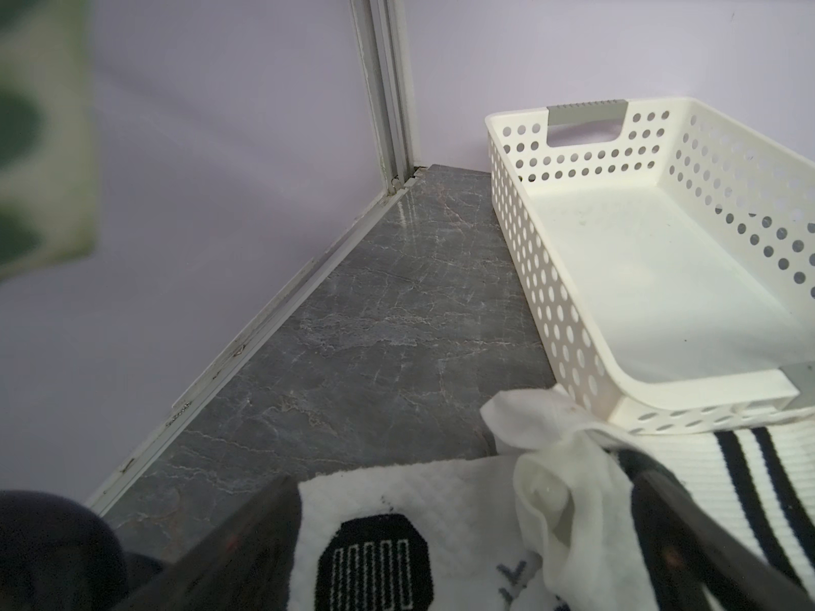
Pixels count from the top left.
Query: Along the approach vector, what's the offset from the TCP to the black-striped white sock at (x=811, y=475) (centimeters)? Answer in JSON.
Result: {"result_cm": 4.6}
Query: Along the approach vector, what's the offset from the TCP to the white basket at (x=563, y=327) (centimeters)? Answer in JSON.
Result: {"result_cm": 9.6}
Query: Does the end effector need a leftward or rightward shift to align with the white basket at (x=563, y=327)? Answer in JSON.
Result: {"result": "right"}
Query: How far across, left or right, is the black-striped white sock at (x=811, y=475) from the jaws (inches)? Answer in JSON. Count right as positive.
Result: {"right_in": 6.5}
